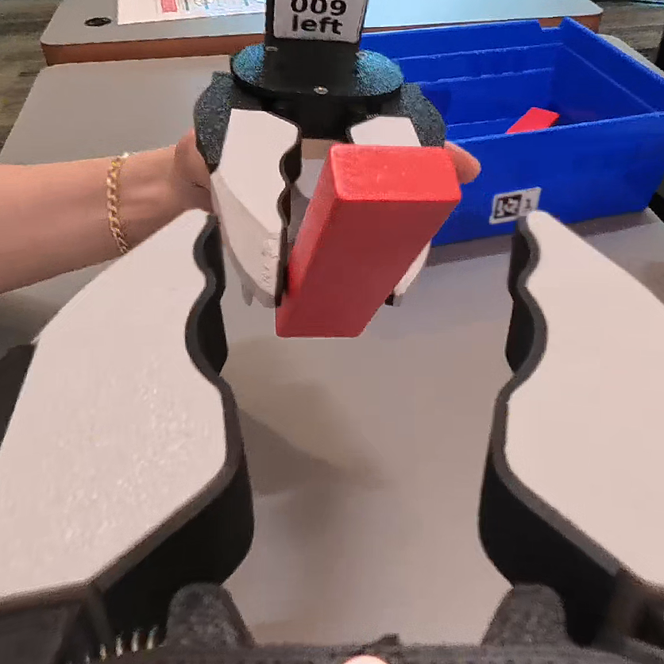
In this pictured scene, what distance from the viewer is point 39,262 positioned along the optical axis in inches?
15.69

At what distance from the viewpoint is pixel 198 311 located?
9.9 centimetres

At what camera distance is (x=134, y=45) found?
0.774 m

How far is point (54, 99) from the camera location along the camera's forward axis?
2.299ft

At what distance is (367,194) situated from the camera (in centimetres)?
13.5

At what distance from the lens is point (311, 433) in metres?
0.390

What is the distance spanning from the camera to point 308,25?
10.70 inches
